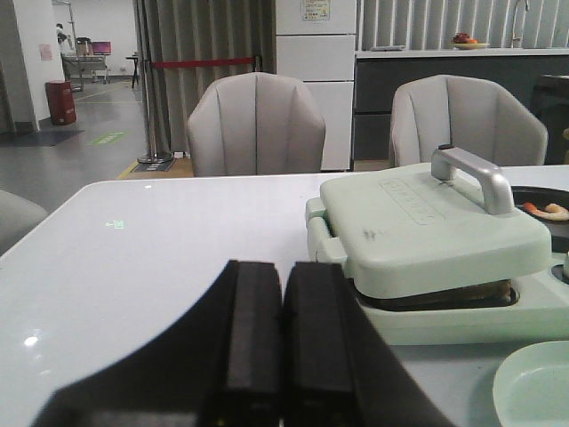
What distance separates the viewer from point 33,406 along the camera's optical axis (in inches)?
13.58

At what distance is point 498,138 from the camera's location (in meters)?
1.351

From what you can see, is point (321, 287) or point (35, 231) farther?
point (35, 231)

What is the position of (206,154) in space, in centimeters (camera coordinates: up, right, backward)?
(13.7, -27.4, -151.8)

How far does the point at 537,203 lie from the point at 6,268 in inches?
27.26

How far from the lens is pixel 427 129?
136.3cm

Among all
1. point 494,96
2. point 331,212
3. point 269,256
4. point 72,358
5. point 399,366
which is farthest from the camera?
point 494,96

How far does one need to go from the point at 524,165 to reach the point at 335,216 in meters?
1.078

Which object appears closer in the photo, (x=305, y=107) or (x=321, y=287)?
(x=321, y=287)

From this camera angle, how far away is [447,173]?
480 millimetres

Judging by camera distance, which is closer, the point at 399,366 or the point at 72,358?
the point at 399,366

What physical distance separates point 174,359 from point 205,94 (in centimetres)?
155.5

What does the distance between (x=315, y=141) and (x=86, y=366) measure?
3.908ft

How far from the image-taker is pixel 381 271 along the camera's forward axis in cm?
34.8

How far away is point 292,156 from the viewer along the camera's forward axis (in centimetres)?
156.1

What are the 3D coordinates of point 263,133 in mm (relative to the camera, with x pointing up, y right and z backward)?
(220, -80, -1598)

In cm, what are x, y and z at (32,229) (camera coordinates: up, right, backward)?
(-5.9, -40.9, -71.2)

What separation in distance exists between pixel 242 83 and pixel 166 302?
122.5 centimetres

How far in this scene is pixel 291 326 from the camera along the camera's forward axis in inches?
3.53

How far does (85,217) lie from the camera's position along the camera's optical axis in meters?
0.719

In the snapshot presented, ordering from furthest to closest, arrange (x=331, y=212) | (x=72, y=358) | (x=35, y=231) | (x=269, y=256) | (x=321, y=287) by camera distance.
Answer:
(x=35, y=231) > (x=269, y=256) > (x=331, y=212) > (x=72, y=358) > (x=321, y=287)

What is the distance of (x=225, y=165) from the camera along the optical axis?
62.58 inches

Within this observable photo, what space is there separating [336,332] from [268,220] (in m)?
0.615
